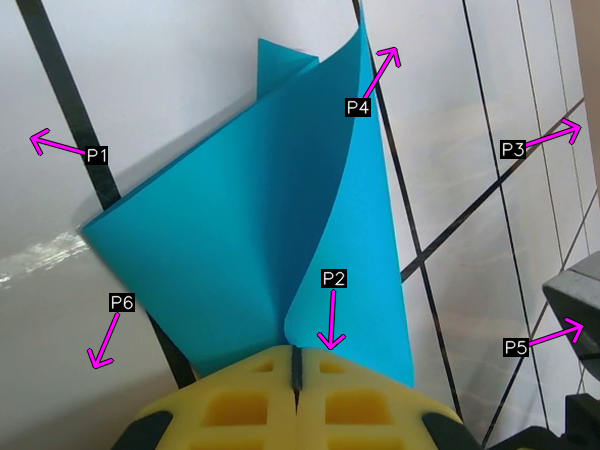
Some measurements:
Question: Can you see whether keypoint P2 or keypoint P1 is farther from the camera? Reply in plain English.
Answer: That's keypoint P2.

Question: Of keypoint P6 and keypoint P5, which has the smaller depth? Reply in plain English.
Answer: Keypoint P6, I think.

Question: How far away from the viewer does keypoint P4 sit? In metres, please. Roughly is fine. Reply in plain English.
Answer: Looks like 0.15 meters.

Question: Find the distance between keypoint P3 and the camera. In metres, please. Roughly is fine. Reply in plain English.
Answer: Estimated at 0.39 meters.

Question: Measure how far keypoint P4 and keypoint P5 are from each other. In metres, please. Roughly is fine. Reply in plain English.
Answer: My estimate is 0.11 meters.

